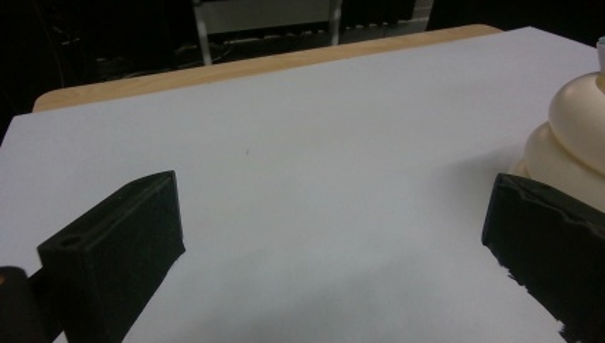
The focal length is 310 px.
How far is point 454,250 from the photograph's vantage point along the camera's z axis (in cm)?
21.0

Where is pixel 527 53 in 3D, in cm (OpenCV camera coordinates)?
(35.2, -18.6, 48.2)

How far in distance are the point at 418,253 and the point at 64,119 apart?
0.356 metres

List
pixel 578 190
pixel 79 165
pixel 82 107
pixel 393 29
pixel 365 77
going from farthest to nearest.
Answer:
pixel 393 29 → pixel 365 77 → pixel 82 107 → pixel 79 165 → pixel 578 190

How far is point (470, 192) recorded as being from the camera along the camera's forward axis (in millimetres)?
251

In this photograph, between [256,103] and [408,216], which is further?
[256,103]

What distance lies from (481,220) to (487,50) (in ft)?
1.237

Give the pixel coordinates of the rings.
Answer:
[571, 143]

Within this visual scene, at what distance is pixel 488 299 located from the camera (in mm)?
185

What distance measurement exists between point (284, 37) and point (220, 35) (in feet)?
1.771

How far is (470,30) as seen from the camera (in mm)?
611

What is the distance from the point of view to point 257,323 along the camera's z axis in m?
0.172

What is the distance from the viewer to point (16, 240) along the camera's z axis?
0.681ft

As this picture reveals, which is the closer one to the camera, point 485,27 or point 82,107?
point 82,107

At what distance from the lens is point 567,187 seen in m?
0.185

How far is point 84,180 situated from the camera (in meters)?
0.251

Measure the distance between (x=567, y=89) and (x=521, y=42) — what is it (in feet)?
1.358

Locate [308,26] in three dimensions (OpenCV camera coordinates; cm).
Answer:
(4.2, -98.0, 207.8)
